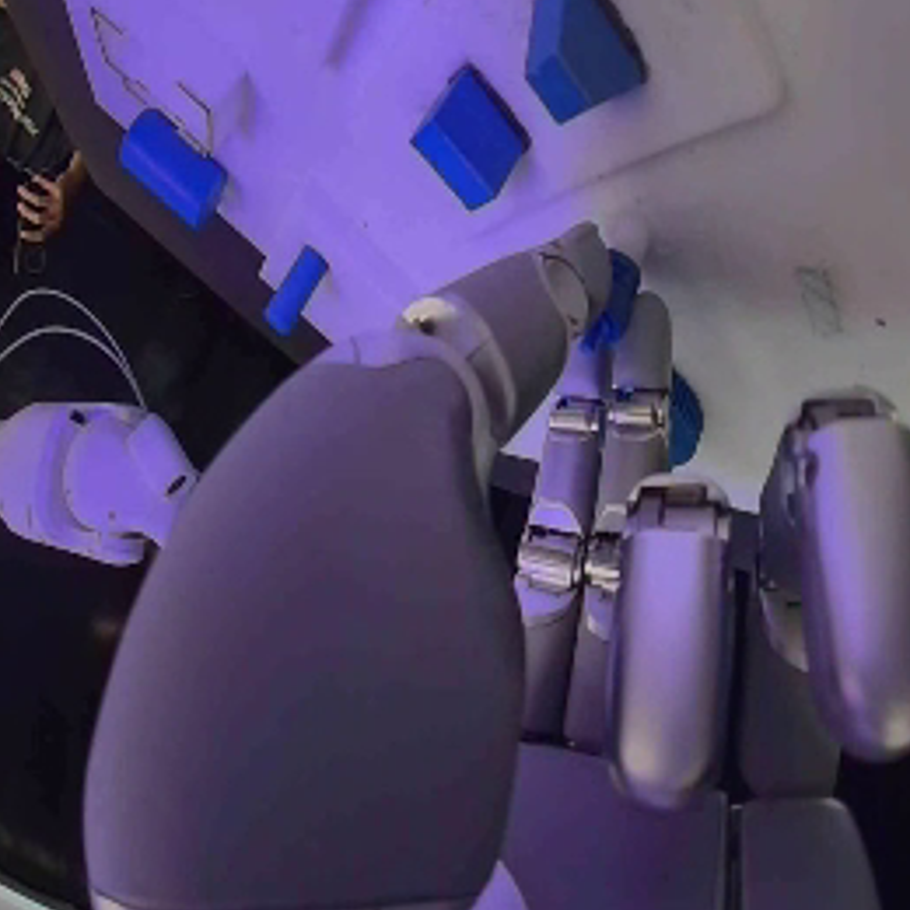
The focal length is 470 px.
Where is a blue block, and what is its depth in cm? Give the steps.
Position in the image: (467, 138)
Edges: (437, 99), (504, 179)
Size in pixels = √((504 − 437)² + (179 − 99)²) = 104 px
True size ≈ 2.1 cm
Distance from the camera = focal length × true size / size in pixels = 470 × 2.1 / 104 = 9.5 cm
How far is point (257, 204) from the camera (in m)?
0.244
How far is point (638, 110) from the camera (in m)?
0.082
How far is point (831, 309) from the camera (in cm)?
9.5
